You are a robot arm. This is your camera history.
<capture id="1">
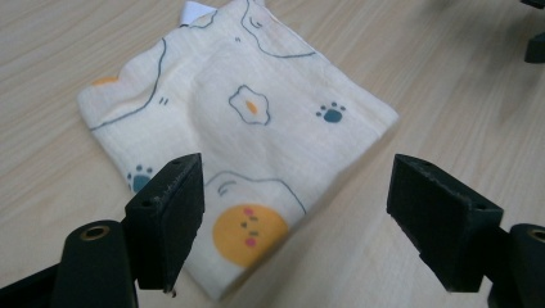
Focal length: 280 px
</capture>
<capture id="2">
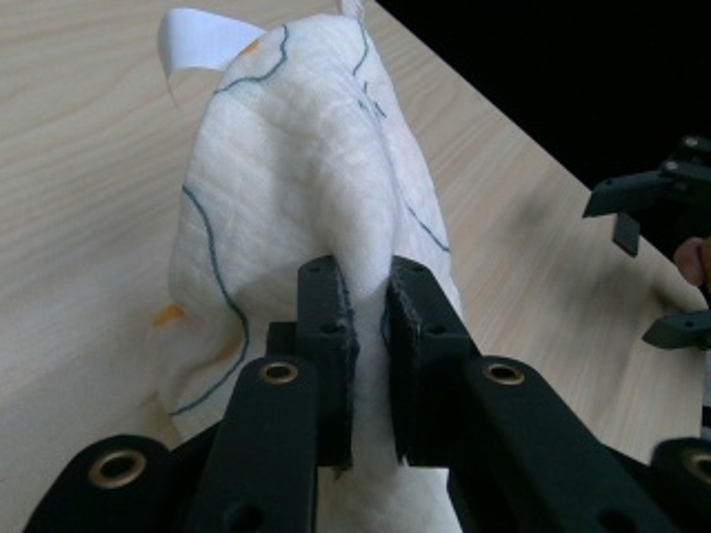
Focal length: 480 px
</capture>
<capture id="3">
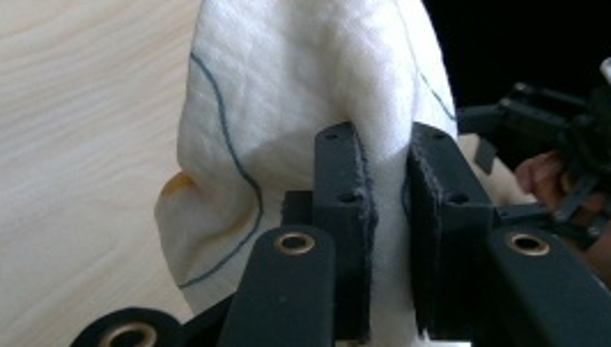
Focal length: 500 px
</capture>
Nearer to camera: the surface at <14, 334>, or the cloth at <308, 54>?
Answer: the cloth at <308, 54>
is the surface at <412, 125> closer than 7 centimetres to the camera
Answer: no
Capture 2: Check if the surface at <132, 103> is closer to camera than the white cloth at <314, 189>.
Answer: no
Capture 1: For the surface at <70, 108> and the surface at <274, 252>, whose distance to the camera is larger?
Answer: the surface at <70, 108>
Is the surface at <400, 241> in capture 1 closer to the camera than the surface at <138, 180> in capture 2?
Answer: yes
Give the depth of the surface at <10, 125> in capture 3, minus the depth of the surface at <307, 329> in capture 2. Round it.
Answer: 16 centimetres
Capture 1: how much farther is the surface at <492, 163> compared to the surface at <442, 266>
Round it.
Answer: 11 centimetres
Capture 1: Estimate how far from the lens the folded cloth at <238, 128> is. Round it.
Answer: 16 centimetres
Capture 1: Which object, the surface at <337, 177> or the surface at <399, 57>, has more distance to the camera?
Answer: the surface at <399, 57>
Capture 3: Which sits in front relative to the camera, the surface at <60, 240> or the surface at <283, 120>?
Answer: the surface at <283, 120>
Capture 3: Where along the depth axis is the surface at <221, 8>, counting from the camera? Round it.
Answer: 11 centimetres
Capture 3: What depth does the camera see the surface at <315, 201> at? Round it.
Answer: 8 centimetres
